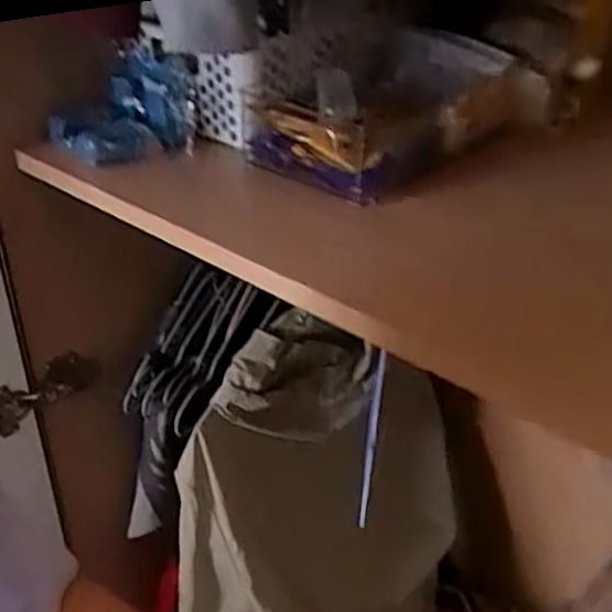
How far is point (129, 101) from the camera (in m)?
0.63
